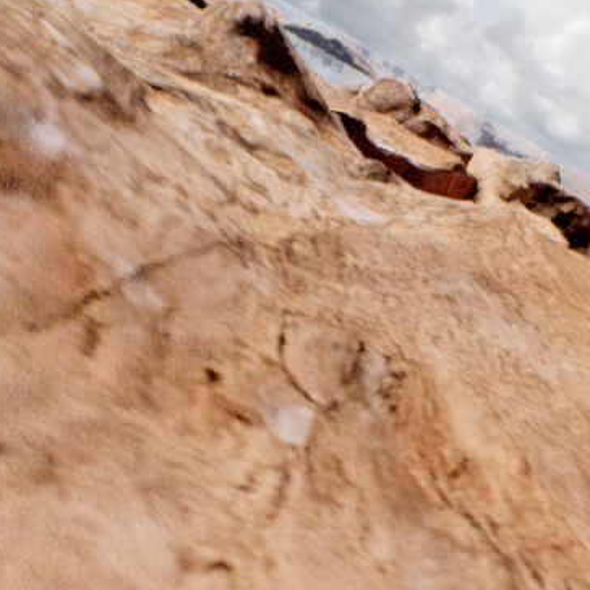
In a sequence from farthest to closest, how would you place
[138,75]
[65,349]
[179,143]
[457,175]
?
[457,175] > [138,75] > [179,143] > [65,349]

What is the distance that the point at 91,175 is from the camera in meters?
5.38

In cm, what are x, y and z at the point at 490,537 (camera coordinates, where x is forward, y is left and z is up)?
(476, -196, -242)

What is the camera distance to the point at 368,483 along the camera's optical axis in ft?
15.9

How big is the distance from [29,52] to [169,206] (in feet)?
6.50

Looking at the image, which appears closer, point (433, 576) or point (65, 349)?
point (65, 349)

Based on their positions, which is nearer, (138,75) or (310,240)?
(310,240)

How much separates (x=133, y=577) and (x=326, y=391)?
3.57 meters

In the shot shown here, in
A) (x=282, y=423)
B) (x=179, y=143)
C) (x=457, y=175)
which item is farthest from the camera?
(x=457, y=175)

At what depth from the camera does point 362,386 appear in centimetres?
606

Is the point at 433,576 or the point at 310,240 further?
the point at 310,240

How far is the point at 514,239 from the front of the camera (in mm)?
11096

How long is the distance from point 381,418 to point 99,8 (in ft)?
61.7

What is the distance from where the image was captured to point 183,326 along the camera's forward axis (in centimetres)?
495

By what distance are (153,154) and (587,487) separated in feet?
22.4

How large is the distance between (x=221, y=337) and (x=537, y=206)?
183ft

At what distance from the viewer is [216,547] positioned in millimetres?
2941

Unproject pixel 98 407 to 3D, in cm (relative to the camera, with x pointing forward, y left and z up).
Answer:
(346, 131, -77)

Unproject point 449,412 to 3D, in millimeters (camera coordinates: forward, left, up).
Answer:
(6348, -1977, -1508)

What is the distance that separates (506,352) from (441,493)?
142 inches

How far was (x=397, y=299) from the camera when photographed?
7.96 m

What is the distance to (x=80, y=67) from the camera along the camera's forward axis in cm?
678

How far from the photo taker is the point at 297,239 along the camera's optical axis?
800 cm
